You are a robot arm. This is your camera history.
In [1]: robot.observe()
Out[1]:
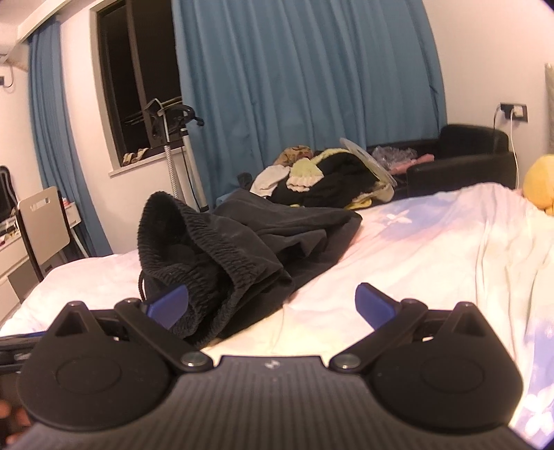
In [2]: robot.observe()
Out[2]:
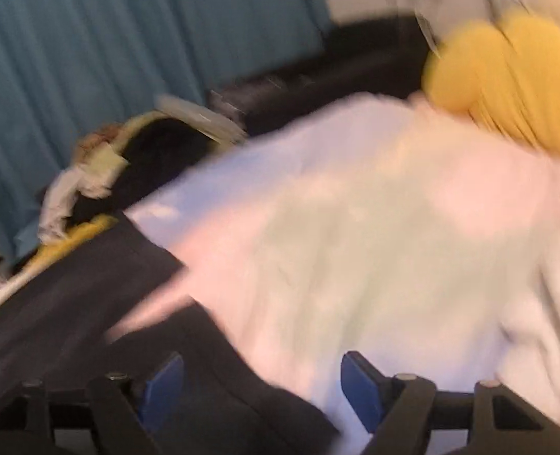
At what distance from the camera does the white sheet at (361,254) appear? 13.2 inches
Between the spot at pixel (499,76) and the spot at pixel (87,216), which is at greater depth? the spot at pixel (87,216)
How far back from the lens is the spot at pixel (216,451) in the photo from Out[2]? 8.1 inches
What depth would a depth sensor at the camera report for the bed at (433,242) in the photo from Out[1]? 16.7 inches
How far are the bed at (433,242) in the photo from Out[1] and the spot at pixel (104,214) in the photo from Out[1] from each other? 81.4 inches
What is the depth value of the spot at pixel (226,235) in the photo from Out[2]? 16.7 inches
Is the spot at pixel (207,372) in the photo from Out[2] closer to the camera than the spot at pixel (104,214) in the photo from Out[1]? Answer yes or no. yes
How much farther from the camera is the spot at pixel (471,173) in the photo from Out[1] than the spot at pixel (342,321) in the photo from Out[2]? 22.1 inches
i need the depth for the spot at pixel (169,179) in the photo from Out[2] 42.4 inches
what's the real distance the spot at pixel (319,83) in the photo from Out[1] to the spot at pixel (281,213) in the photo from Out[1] 48.3 inches
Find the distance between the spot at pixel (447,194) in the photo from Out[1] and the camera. 22.8 inches
